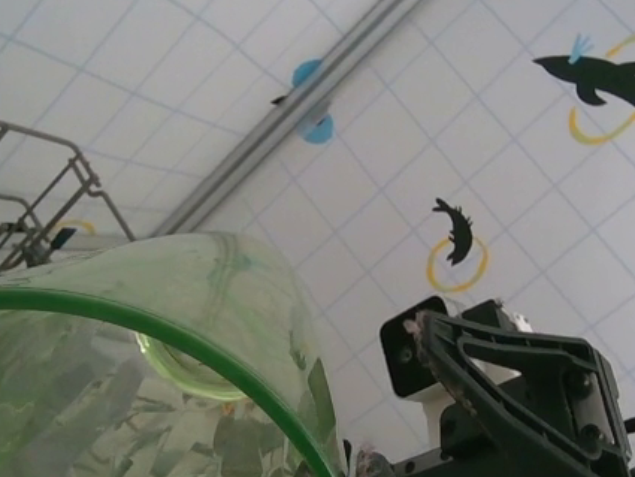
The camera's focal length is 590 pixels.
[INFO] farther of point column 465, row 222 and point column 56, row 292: Point column 465, row 222
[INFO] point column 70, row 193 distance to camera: 65.6cm
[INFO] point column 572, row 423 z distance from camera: 18.0cm
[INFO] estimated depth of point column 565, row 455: 15.9cm
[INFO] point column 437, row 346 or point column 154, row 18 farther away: Point column 154, row 18
